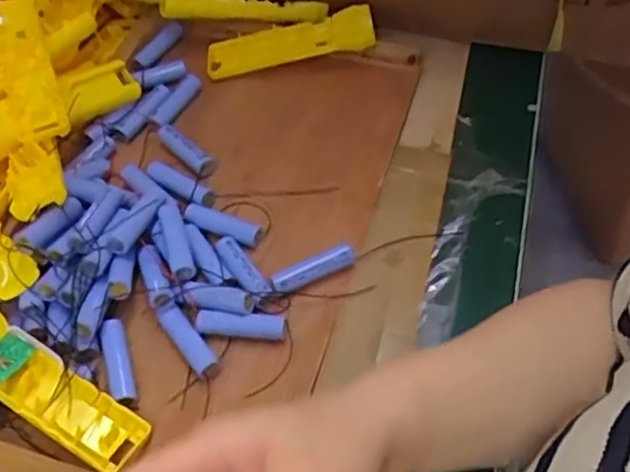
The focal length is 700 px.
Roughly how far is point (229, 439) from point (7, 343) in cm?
27.4

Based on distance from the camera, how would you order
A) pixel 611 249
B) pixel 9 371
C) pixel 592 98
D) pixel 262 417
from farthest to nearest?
pixel 611 249
pixel 592 98
pixel 9 371
pixel 262 417

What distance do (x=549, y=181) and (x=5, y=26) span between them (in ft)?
3.183

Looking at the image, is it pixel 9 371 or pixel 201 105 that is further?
pixel 201 105

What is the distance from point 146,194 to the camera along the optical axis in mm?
588

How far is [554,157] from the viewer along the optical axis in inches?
47.76

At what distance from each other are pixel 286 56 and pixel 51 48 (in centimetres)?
21.2

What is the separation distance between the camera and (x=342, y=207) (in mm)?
589

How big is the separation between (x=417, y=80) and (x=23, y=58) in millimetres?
349

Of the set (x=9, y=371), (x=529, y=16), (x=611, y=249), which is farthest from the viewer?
(x=611, y=249)

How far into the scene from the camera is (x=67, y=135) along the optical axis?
0.581 m

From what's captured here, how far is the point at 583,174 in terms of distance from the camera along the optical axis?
1.252 m

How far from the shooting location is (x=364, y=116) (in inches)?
25.55

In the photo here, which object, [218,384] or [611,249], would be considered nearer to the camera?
[218,384]

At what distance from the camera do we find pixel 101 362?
51.2 centimetres

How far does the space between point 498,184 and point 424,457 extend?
1.057 feet

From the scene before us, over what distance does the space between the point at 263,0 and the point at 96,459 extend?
0.449 meters

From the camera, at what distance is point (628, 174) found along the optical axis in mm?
1242

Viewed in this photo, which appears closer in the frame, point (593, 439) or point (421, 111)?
point (593, 439)

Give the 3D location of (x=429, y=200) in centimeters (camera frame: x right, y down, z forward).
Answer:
(9.8, -3.1, 59.3)

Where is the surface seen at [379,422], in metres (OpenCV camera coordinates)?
(0.029, 0.083, 0.311)

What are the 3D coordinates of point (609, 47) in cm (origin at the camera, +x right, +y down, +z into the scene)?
(27.5, -17.6, 64.9)

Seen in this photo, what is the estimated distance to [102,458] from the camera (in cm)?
46.3
